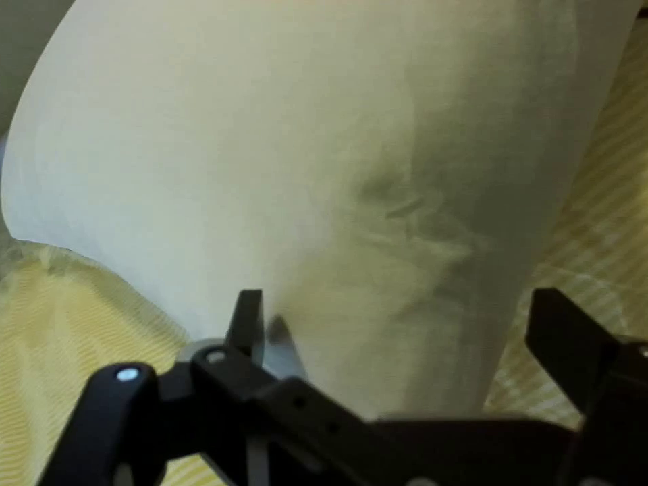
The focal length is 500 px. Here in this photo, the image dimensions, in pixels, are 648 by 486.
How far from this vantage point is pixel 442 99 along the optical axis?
0.572ft

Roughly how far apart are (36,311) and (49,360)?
5.25 inches

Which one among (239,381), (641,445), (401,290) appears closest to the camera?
(641,445)

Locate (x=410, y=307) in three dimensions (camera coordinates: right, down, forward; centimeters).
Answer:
(2.9, 2.2, 16.8)

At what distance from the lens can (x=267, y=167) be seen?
7.33 inches

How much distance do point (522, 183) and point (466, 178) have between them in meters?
0.028

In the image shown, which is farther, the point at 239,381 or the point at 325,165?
the point at 325,165

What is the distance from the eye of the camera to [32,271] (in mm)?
712

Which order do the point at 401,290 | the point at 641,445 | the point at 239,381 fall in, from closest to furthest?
the point at 641,445 → the point at 239,381 → the point at 401,290

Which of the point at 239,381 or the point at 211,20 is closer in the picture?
the point at 239,381

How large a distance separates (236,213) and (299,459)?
0.402 ft

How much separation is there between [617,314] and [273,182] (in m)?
0.207

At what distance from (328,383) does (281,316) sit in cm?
2.8

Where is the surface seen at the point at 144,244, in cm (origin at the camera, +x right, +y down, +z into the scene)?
(-8.5, 0.1, 23.2)

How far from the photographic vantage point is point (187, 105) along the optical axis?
0.695ft

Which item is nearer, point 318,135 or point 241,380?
point 241,380

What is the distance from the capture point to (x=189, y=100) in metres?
0.212

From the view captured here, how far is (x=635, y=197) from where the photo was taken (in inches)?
10.61

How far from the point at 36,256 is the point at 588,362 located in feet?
2.585

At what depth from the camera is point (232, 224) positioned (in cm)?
19.2

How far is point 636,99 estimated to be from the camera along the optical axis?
0.280m

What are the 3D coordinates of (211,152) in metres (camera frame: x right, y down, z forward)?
(-0.046, -0.037, 0.201)

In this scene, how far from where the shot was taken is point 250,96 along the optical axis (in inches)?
7.69
